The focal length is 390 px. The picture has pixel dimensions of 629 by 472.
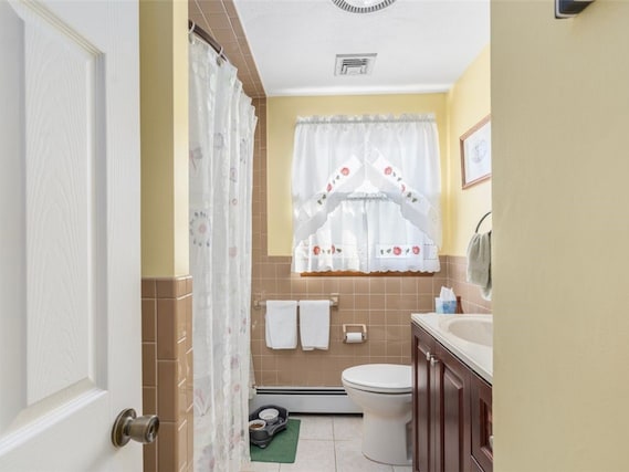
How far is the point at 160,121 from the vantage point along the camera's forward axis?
1008mm

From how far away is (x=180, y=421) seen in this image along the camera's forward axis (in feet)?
3.33

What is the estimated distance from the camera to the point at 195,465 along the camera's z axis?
4.50 ft

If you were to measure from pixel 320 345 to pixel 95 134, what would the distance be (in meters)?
2.39

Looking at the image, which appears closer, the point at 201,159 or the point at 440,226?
the point at 201,159

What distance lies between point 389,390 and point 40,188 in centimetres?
195

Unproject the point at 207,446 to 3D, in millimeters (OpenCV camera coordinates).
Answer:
(-403, 787, 1456)

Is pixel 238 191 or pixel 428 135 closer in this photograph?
pixel 238 191

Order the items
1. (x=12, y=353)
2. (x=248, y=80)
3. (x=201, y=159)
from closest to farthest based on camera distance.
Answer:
(x=12, y=353), (x=201, y=159), (x=248, y=80)

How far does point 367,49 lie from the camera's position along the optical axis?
2.25 metres

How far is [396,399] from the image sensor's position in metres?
2.08

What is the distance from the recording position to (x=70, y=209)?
1.83 feet

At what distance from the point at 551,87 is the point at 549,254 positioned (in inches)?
10.4

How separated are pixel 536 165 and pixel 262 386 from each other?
259cm

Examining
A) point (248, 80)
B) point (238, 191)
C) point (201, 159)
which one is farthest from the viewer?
point (248, 80)

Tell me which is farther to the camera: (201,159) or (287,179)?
(287,179)

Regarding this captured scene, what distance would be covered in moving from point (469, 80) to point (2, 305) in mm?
2641

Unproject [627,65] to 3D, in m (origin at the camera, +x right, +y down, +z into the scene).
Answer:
(0.37, -0.20, 0.49)

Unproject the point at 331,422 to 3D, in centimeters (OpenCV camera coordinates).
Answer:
(11, 129, 271)

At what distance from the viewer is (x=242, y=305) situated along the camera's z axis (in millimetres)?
1948

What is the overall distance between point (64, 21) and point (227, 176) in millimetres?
1140

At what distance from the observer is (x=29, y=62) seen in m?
0.49

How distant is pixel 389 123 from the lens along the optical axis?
2840 millimetres
